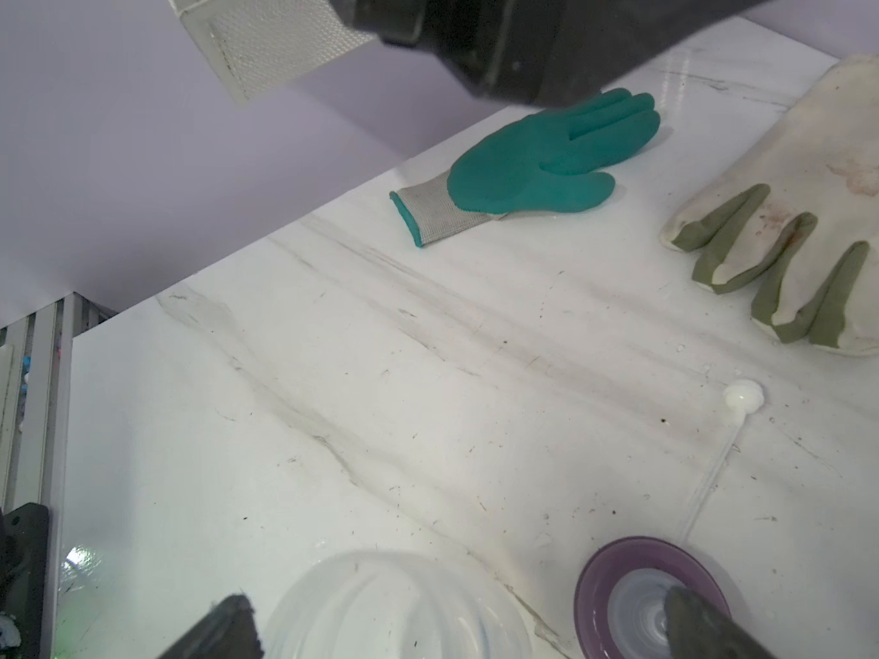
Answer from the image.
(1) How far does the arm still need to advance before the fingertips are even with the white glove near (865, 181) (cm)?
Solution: About 25.6 cm, forward only.
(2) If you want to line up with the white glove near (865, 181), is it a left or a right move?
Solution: The answer is right.
